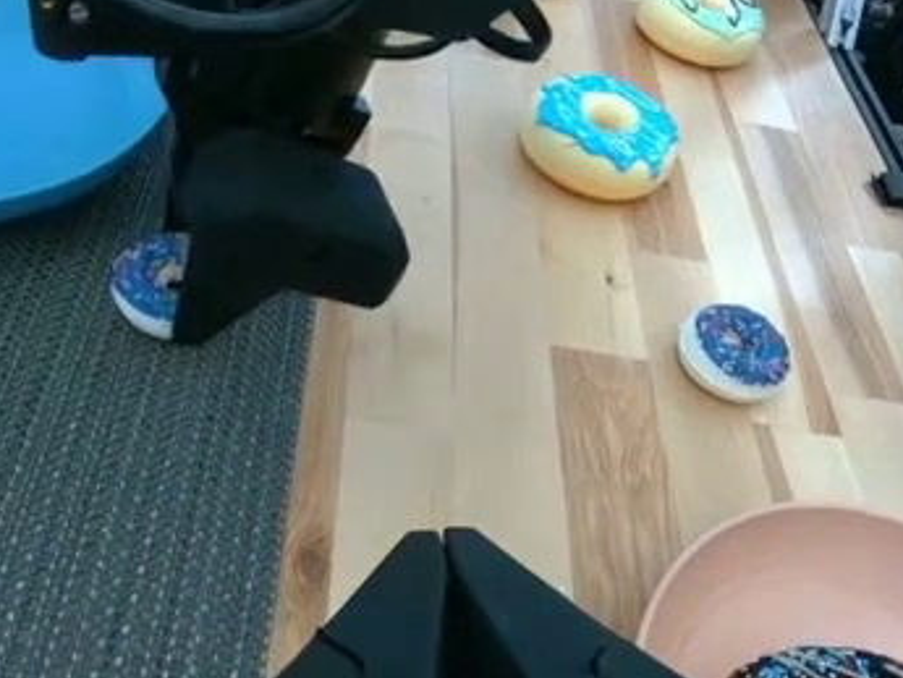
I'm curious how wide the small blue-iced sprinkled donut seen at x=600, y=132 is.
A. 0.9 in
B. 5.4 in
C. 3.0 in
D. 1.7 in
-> C. 3.0 in
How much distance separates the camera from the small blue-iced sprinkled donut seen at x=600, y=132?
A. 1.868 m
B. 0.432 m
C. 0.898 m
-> B. 0.432 m
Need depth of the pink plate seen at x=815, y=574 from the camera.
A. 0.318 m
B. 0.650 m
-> A. 0.318 m
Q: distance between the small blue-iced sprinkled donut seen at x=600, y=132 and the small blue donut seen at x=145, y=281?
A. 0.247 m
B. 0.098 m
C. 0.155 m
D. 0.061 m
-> A. 0.247 m
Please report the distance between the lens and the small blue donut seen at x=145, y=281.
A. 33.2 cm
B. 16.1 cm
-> A. 33.2 cm
